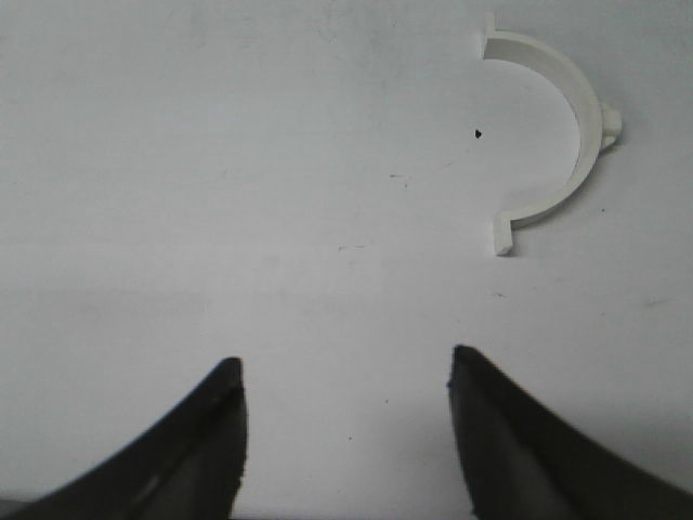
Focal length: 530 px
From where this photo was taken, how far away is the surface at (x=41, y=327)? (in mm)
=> 324
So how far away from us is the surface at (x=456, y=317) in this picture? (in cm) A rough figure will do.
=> 30
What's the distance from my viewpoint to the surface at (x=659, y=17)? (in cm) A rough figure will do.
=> 34
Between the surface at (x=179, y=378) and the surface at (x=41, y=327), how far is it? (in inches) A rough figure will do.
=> 4
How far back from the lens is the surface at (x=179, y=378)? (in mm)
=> 308
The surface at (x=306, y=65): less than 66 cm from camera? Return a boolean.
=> True
